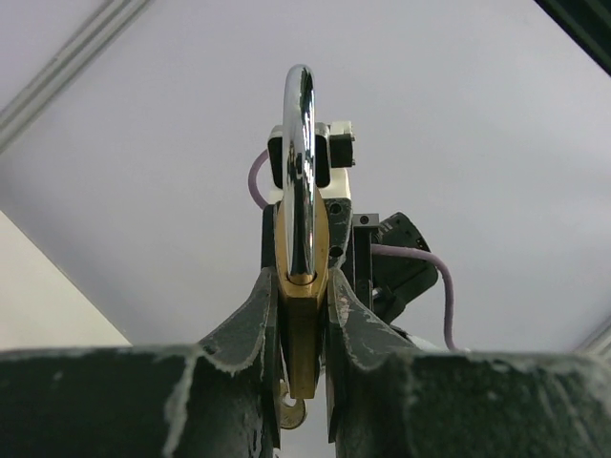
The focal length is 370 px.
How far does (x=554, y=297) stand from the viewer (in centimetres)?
67.4

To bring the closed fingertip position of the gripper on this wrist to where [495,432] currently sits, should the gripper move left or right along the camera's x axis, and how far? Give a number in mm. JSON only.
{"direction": "right", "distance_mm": 17}

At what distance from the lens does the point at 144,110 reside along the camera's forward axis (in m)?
0.67

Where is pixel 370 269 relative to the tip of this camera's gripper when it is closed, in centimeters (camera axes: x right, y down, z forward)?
(4.2, 0.8, 10.0)

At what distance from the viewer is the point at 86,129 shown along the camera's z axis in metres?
0.67

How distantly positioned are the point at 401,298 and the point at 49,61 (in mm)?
723

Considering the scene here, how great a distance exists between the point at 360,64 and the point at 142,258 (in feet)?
1.73

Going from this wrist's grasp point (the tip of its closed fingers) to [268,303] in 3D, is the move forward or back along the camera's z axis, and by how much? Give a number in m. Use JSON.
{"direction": "back", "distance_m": 0.045}

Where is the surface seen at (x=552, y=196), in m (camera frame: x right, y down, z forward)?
(0.439, -0.059, 0.672)

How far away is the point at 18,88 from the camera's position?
644 millimetres

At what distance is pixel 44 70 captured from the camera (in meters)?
0.65

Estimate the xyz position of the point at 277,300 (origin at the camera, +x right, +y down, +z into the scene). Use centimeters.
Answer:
(-1.0, 2.1, 10.8)

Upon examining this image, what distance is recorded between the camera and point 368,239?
0.25m

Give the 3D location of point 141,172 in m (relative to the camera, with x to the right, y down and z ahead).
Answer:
(-0.308, -0.102, 0.674)

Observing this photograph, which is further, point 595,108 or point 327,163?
point 595,108

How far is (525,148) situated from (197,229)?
2.014 feet

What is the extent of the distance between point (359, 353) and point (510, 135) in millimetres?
722

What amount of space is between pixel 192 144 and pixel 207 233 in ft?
0.54

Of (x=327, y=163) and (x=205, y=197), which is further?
(x=205, y=197)

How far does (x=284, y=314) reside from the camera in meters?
0.10

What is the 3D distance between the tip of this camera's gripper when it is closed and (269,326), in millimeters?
60

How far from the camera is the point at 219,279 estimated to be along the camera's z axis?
0.68 metres

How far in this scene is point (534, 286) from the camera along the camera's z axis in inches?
26.52

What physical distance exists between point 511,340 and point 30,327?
75.7 centimetres

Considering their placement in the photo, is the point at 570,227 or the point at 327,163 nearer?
the point at 327,163
